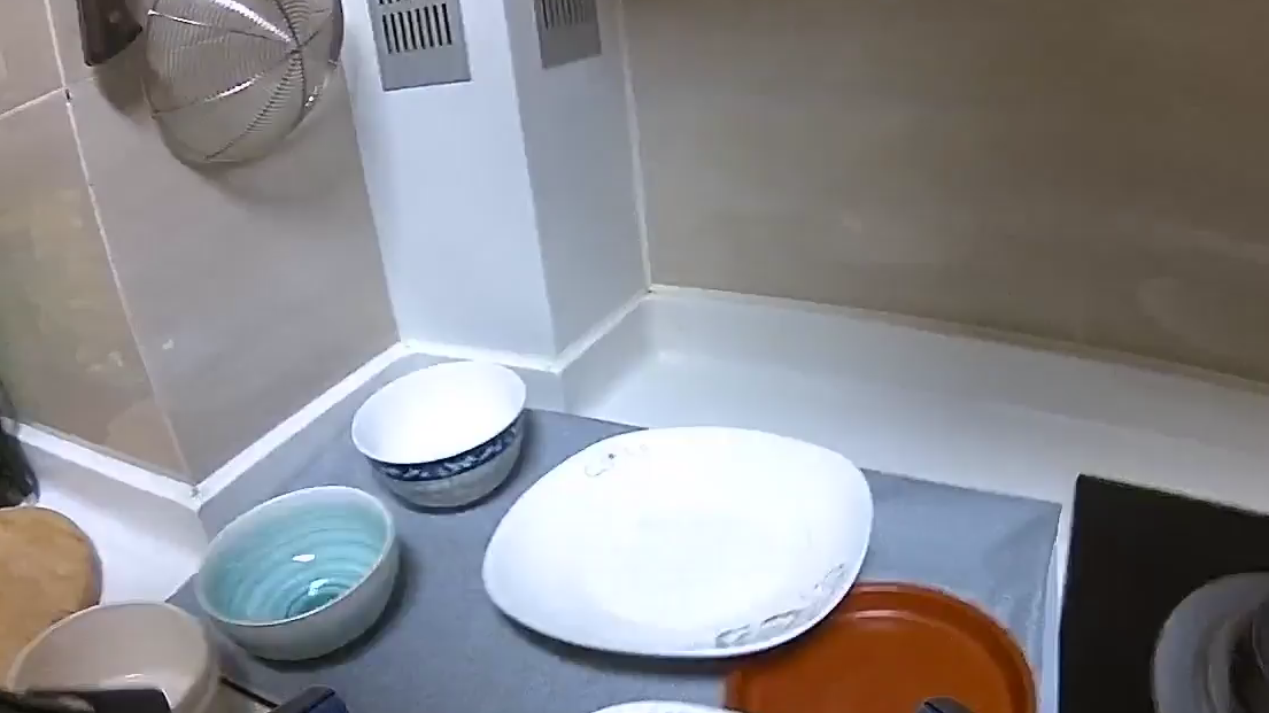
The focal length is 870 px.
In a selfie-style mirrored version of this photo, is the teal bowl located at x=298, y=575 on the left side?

no

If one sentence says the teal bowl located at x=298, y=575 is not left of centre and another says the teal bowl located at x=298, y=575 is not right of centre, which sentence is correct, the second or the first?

the second

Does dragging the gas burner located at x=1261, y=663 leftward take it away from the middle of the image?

no

